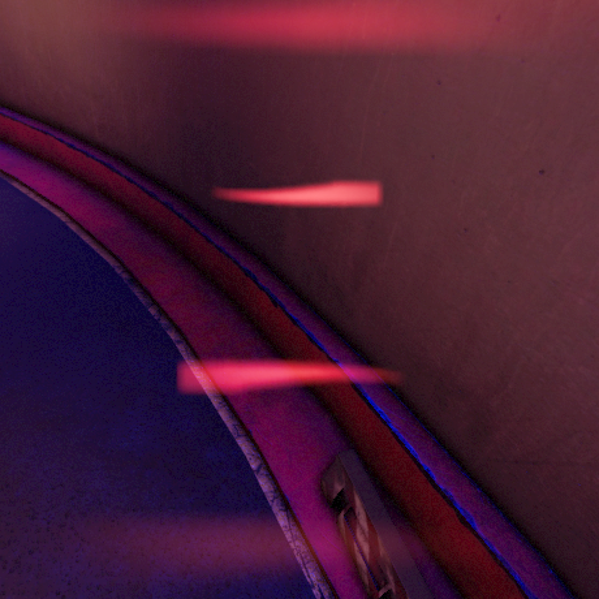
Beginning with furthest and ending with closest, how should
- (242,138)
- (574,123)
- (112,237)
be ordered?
(112,237)
(242,138)
(574,123)

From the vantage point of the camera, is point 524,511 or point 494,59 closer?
point 494,59

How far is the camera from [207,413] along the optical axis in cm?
841

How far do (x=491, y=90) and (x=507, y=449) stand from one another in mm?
4649

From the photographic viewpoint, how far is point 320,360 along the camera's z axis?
27.6ft

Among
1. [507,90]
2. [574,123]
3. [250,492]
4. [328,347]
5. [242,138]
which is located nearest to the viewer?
[574,123]

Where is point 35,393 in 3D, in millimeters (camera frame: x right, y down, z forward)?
(-5132, 1807, 8178)

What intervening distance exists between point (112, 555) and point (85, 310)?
19.0ft

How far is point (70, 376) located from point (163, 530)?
12.5ft

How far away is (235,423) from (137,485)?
1.98 m

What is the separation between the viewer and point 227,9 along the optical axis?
27.4 feet

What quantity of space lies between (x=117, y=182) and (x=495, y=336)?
12841mm

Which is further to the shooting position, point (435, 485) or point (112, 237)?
point (112, 237)

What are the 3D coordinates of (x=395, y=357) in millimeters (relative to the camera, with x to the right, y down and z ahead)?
(1673, 989, 7413)

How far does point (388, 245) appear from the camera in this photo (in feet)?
22.6

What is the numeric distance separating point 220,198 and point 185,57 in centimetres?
357

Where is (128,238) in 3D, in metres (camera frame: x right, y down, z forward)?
(-5.31, -1.91, 12.74)

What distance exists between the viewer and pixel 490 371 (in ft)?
18.9

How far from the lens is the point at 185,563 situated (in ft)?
20.9

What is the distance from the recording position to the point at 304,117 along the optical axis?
25.1 feet

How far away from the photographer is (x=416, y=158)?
5.96m

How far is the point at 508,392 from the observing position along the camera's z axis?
18.4 feet

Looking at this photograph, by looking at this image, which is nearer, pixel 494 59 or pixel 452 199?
pixel 494 59
